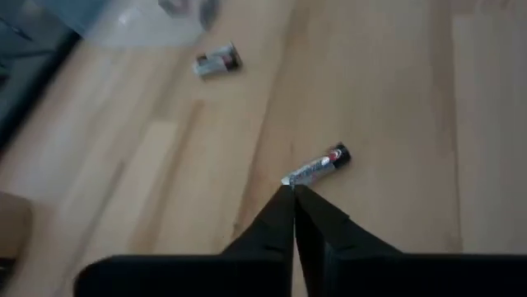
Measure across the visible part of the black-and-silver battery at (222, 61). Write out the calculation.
Actual size ≈ 5.0 cm
Edge pixels: (195, 72), (238, 55)
Size in the image = √((238 - 195)² + (72 - 55)²) = 46 px
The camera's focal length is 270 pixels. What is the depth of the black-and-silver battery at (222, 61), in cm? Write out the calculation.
Distance from the camera = focal length × actual size / size in the image = 270 × 5.0 / 46 = 29.3 cm
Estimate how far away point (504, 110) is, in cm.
16.7
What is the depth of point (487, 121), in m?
0.167
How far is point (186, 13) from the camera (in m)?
0.363
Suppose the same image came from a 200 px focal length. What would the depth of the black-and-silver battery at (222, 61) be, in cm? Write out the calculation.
Distance from the camera = focal length × actual size / size in the image = 200 × 5.0 / 46 = 21.7 cm
